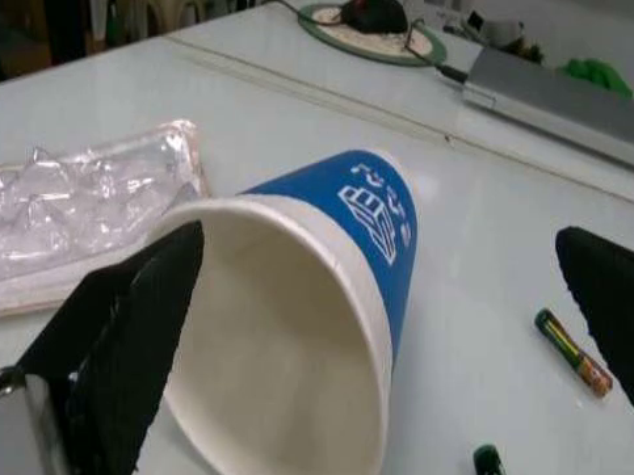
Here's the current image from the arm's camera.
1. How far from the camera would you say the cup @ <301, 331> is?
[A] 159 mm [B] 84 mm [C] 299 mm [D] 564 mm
[A] 159 mm
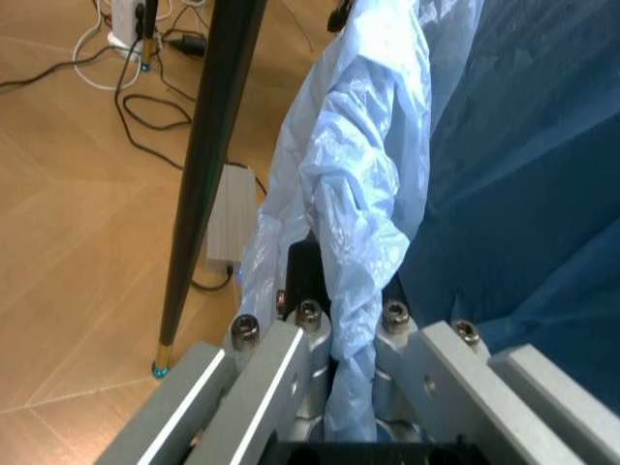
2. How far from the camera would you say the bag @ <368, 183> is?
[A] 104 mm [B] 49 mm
[A] 104 mm
